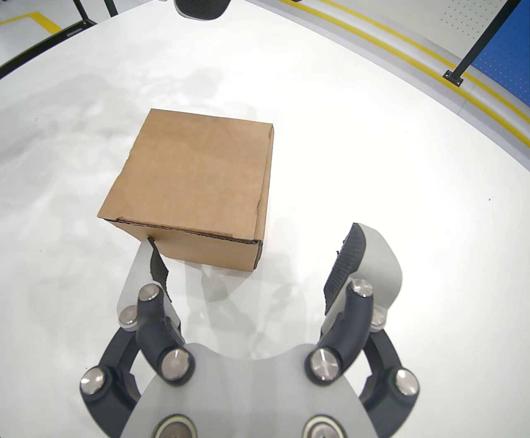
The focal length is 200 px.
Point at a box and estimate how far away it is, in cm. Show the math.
Position in the image: (195, 186)
Opposite edges: (116, 178), (267, 198)
Size in the image = sqrt((267 - 116)**2 + (198 - 178)**2) = 152 px
True size ~ 8.4 cm
Distance = focal length * true size / size in the image = 200 * 8.4 / 152 = 11.1 cm
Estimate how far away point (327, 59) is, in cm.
29.6
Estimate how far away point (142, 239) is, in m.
0.12
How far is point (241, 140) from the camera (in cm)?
11.9
